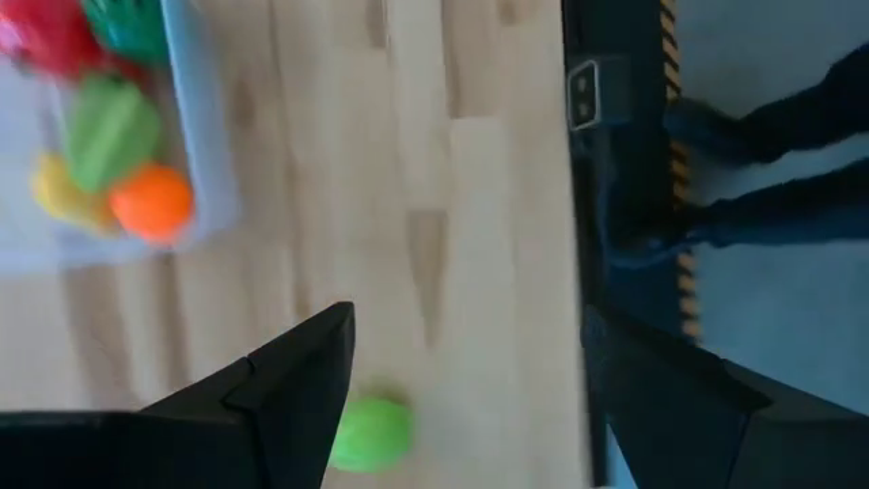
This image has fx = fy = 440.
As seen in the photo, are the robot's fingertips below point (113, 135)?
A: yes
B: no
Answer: A
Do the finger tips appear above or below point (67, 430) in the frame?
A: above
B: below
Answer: A
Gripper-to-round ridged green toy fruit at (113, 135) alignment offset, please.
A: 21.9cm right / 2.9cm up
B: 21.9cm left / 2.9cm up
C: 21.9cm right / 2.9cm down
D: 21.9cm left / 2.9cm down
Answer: B
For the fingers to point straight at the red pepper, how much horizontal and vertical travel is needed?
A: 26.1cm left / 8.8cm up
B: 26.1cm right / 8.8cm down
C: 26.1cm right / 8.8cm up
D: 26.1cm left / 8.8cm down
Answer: A
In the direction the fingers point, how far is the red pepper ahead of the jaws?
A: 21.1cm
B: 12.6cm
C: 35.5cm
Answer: A
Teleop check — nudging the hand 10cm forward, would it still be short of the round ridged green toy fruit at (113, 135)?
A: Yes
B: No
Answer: A
